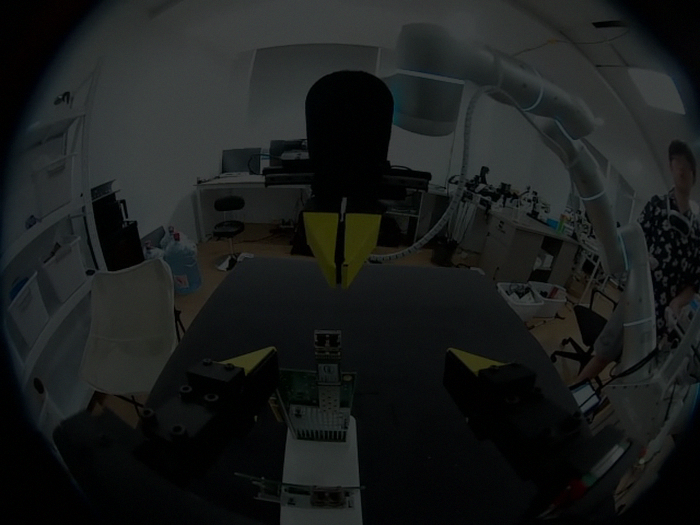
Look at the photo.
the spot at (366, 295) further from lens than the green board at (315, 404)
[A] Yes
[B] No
[A]
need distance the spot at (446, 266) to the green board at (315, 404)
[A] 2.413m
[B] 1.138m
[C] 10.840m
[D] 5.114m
[A]
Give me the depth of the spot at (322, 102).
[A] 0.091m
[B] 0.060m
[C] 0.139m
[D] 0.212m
[C]
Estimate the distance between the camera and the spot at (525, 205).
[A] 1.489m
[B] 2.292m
[B]
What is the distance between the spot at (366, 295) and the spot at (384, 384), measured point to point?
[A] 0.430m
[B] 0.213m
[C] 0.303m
[B]
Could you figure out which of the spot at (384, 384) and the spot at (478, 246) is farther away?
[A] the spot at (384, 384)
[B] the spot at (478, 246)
[B]
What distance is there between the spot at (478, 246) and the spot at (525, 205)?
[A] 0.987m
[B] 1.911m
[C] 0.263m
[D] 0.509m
[A]
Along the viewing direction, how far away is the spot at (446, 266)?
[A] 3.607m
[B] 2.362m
[B]
